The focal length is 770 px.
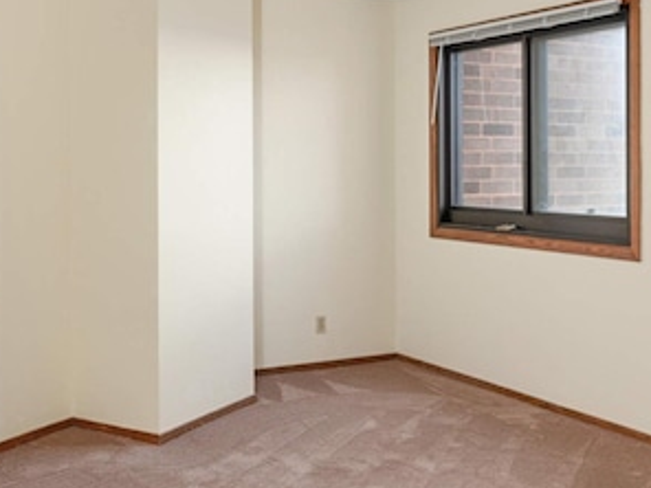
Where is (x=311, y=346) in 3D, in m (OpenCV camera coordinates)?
(-0.09, 0.60, 4.76)

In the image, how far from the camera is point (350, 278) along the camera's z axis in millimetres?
4830

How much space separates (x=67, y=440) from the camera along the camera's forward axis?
3565 mm

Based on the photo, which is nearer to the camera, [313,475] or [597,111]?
[313,475]

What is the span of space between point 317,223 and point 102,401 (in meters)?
1.66

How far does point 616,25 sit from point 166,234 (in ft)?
7.57

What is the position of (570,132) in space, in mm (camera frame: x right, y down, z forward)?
(1292, -595, 4131)

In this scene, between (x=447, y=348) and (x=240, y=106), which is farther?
(x=447, y=348)

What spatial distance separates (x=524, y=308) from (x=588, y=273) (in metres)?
0.46

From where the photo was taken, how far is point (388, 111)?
4.88 meters

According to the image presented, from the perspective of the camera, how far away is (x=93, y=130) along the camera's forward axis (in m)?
3.56

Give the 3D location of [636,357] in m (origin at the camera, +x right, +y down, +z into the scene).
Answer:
(1.39, 0.50, 3.63)

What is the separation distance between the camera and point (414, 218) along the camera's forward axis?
481 cm

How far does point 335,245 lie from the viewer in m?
4.76

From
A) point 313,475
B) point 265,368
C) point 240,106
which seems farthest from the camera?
point 265,368

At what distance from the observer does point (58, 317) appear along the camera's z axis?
3661 mm

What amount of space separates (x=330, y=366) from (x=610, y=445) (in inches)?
68.3

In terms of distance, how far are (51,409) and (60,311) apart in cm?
46

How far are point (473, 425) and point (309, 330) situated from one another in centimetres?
127

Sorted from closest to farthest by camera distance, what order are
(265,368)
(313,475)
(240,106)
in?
1. (313,475)
2. (240,106)
3. (265,368)

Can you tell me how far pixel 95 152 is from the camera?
3.57m

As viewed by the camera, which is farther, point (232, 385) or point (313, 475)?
point (232, 385)

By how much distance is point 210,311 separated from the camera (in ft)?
12.4
